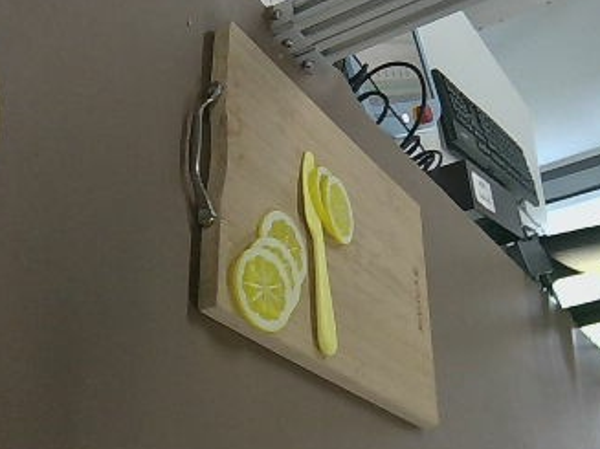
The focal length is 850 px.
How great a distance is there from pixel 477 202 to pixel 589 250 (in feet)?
0.67

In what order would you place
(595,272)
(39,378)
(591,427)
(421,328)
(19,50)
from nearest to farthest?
1. (39,378)
2. (19,50)
3. (421,328)
4. (591,427)
5. (595,272)

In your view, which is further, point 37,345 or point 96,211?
point 96,211

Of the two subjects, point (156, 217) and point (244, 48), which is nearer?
point (156, 217)

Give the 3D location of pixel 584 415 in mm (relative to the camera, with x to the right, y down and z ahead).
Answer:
(435, 292, 1284)

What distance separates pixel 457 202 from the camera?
1216mm

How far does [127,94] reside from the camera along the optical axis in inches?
21.46

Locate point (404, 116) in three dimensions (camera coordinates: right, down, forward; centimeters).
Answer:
(14.4, -14.9, 117.4)

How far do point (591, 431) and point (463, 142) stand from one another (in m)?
0.49

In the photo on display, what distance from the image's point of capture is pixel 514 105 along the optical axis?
1.90 metres

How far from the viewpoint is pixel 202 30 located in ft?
2.12

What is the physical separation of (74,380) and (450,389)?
1.673ft

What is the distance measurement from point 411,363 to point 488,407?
229 mm

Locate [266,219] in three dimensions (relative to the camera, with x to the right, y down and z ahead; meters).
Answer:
(-0.023, -0.004, 0.605)

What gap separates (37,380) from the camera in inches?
16.46

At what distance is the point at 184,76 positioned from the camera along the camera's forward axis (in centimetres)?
60.7

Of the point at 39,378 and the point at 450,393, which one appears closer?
the point at 39,378

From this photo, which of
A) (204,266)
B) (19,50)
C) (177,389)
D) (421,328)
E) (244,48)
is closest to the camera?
(19,50)

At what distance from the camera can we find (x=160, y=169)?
1.812 feet

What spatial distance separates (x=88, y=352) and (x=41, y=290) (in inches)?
1.68

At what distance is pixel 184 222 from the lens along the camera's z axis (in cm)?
55.7

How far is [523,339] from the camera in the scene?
3.676 feet

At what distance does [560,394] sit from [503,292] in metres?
0.20
